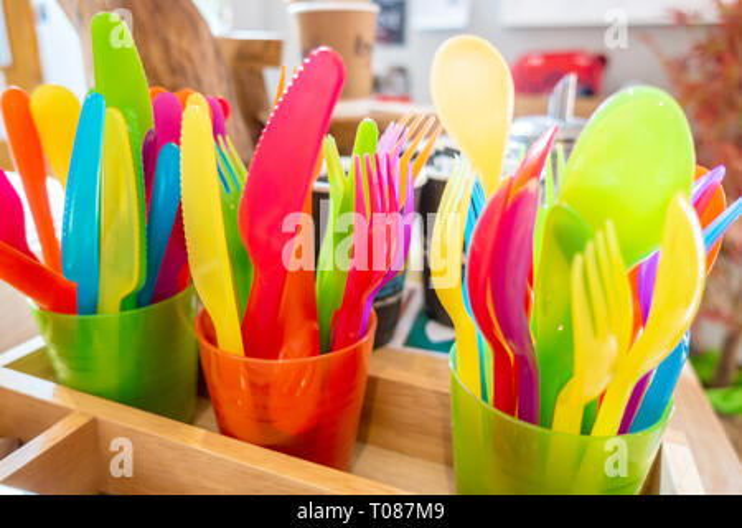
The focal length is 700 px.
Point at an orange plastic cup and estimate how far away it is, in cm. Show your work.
Location: (289, 398)
Edge pixels: (205, 377), (360, 413)
Size in pixels = √((360 − 205)² + (413 − 377)²) = 159 px
Real size ≈ 7.5 cm
Distance from the camera = focal length × real size ÷ size in pixels = 700 × 7.5 ÷ 159 = 33.0 cm
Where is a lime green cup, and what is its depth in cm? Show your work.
Location: (543, 454)
Edge pixels: (454, 443), (648, 469)
Size in pixels = √((648 − 454)² + (469 − 443)²) = 196 px
Real size ≈ 8.0 cm
Distance from the camera = focal length × real size ÷ size in pixels = 700 × 8.0 ÷ 196 = 28.6 cm
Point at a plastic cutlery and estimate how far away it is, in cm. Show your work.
Location: (292, 183)
Edge pixels: (249, 355), (315, 51)
Size in pixels = √((315 − 249)² + (355 − 51)²) = 311 px
Real size ≈ 12.0 cm
Distance from the camera = focal length × real size ÷ size in pixels = 700 × 12.0 ÷ 311 = 27.0 cm
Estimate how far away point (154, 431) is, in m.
0.330
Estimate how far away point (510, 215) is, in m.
0.236
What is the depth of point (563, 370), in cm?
28.1
